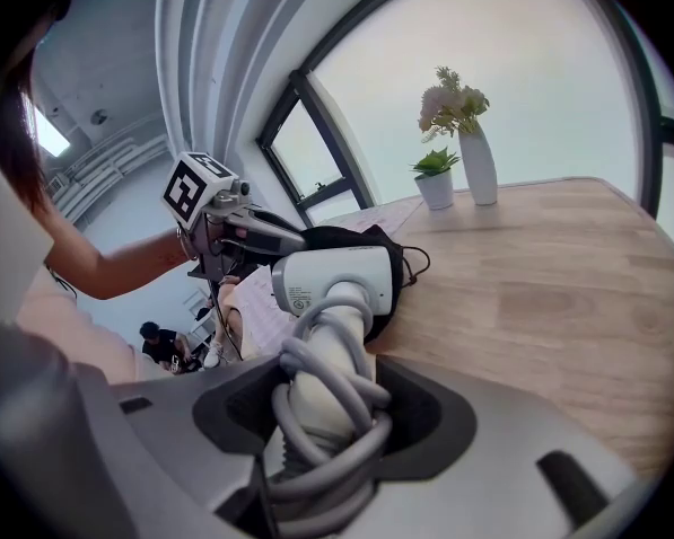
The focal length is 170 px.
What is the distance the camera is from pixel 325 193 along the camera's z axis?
1498 millimetres

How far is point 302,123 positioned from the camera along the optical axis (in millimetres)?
1125

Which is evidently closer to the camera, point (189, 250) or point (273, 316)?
point (189, 250)

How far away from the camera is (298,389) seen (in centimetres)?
6.7

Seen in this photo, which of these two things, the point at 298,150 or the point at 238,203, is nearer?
the point at 238,203

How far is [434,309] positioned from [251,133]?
205.6 centimetres

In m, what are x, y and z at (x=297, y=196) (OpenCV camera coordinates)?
(-0.443, -0.823, 1.812)

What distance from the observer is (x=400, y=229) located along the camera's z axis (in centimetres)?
45.0

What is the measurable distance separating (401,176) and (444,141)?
0.693 m

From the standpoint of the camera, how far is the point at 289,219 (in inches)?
72.87

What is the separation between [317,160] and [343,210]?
19.54 inches

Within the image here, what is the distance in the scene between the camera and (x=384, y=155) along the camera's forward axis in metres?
0.971

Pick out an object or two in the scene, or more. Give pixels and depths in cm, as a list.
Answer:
- hair dryer [331, 280]: 13.0 cm

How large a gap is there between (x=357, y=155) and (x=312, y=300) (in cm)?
127.7

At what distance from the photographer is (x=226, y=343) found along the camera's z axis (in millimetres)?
1156

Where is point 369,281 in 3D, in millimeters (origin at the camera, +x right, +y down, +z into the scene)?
(25, 9, 129)

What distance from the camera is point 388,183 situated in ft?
3.584

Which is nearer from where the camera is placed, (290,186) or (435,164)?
(435,164)
